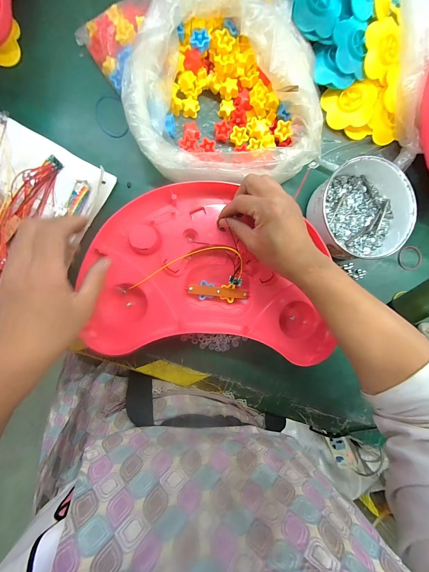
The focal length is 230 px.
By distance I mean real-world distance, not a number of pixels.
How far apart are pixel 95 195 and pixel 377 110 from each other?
444 mm

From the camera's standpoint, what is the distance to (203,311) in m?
0.311

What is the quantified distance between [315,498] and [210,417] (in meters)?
0.148

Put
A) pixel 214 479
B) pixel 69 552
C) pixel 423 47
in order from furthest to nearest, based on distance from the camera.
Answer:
pixel 423 47 → pixel 214 479 → pixel 69 552

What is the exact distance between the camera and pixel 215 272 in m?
0.323

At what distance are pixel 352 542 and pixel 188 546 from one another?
10.9 centimetres

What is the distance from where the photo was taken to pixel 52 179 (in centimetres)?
29.3

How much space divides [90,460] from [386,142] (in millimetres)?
565

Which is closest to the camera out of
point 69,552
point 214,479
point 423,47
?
point 69,552

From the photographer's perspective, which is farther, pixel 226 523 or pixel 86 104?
pixel 86 104

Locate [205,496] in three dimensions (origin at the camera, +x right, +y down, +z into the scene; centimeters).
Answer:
(-0.6, 15.3, 16.4)

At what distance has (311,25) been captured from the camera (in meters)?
0.309

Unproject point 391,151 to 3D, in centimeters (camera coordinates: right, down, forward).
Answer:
(28.8, -21.9, 36.7)

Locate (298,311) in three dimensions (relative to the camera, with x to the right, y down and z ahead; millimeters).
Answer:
(128, 39, 345)

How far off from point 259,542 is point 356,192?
0.436 meters

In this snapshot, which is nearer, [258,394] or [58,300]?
[58,300]

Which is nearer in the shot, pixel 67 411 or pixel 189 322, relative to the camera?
pixel 189 322

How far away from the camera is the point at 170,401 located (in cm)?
29.4

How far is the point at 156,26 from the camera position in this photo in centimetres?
25.8

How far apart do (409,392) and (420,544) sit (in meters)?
0.108

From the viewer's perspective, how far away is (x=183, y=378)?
0.335m

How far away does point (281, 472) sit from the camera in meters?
0.183

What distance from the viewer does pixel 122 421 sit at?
27.5cm
